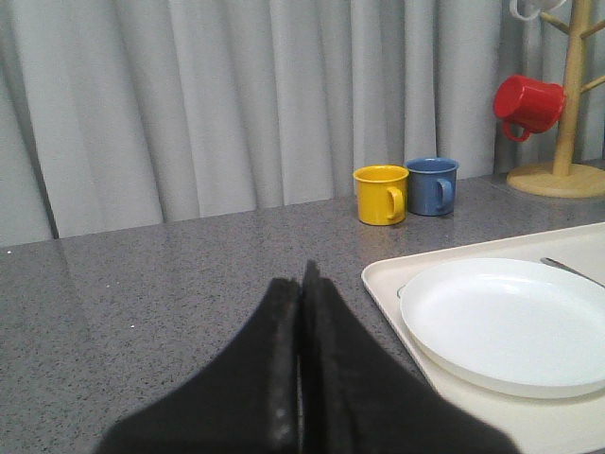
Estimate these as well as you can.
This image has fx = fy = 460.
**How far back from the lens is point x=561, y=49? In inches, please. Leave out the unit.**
30

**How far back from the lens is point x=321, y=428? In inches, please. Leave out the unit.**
3

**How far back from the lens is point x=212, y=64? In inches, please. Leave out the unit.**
26

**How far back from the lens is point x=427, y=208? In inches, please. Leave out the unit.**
27

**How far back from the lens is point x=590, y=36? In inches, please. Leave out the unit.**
26

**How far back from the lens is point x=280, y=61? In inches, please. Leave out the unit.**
27

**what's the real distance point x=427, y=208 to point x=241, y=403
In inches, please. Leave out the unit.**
25

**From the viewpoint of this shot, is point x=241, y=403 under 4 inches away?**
Yes.

